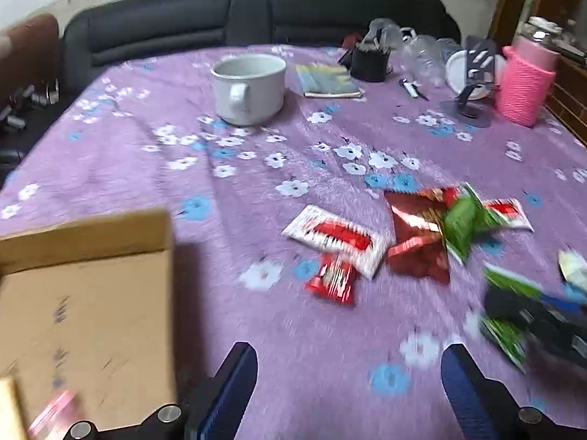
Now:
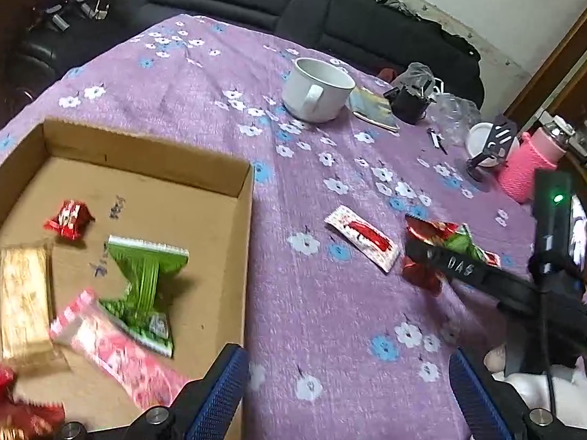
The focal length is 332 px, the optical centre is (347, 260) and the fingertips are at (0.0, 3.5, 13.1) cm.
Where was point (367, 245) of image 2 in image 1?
[340, 249]
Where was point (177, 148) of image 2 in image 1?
[96, 224]
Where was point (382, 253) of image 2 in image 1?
[361, 253]
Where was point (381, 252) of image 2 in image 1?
[360, 252]
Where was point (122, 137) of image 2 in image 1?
[45, 235]
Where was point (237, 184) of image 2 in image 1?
[160, 237]
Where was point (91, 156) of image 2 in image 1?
[33, 261]
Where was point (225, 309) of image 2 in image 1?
[172, 394]
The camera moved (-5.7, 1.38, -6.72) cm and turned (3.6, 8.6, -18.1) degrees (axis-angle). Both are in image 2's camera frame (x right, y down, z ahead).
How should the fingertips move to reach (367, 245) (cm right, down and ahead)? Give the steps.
Match in image 1: (340, 249)
Lens distortion: small
Corrected for the turn = (340, 249) rotated by (-3.6, -8.6, 18.1) degrees = (291, 260)
Parallax in x = 291 - 367 = -76 px
Pixels from centre = 291 - 347 = -56 px
Depth = (focal length * move right - pixels from centre * move ahead) / parallax = (332 * (-5.7) - (-56) * (-6.72)) / (-76) = (-1892.4 - 376.32) / (-76) = -2268.72 / (-76) = 29.9 cm
Right of the camera = (x - centre x) * depth / focal length = (367 - 347) * 29.9 / 332 = 1.8 cm
Down from the camera = (y - centre y) * depth / focal length = (245 - 260) * 29.9 / 332 = -1.4 cm
Offset = (right, down, depth) - fingertips = (1.8, -1.4, 29.9) - (0.0, 3.5, 13.1) = (1.8, -4.9, 16.8) cm
Between the fingers? no
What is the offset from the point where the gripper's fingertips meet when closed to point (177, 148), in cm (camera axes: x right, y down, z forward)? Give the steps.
Match in image 1: (96, 224)
Lens distortion: too large to triangulate
Depth ~ 22.5 cm
Right of the camera ~ -13.4 cm
Down from the camera ~ -8.8 cm
Offset = (right, down, depth) - fingertips = (-13.4, -8.8, 22.5) - (0.0, 3.5, 13.1) = (-13.4, -12.3, 9.4) cm
Between the fingers? no
